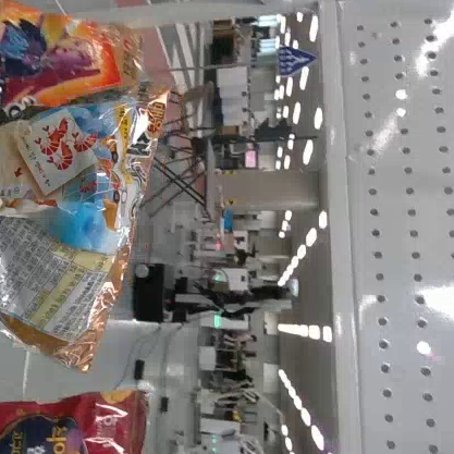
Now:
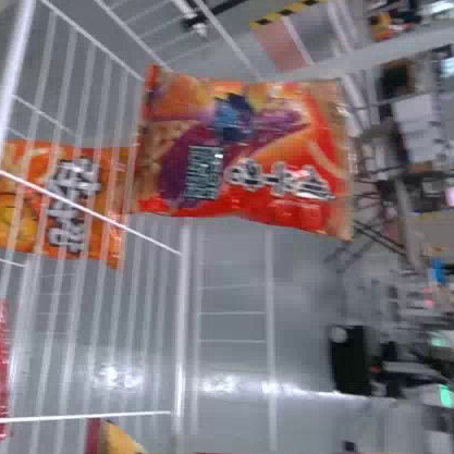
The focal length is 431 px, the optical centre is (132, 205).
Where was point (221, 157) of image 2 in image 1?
[0, 90]
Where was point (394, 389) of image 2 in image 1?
[181, 315]
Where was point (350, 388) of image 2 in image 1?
[145, 316]
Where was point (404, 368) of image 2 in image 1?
[188, 299]
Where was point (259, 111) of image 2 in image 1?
[51, 46]
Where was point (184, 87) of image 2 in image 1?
out of view
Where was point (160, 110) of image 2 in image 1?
out of view
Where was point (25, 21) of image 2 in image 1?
out of view
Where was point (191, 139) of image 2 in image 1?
out of view
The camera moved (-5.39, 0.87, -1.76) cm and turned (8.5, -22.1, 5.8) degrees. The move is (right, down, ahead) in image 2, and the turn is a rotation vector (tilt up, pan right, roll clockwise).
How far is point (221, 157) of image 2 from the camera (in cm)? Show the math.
Same point in image 1: (0, 90)
Lens distortion: small
Without the rotation = (0, 90) rotated by (-8.5, 22.1, -5.8) degrees = (164, 165)
Shift in x = 164 - 221 = -57 px
Pixels from centre = 164 - 132 = 32 px
Depth = (focal length * move right - pixels from centre * move ahead) / shift = (431 * (-5.39) - 32 * (-1.76)) / (-57) = (-2323.09 - (-56.32)) / (-57) = -2266.77 / (-57) = 39.8 cm
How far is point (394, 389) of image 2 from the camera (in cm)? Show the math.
Same point in image 1: (181, 315)
Lens distortion: small
Without the rotation = (181, 315) rotated by (-8.5, 22.1, -5.8) degrees = (393, 392)
Shift in y = 392 - 389 = 3 px, too small to triangulate
Depth by eye: about 357.0 cm
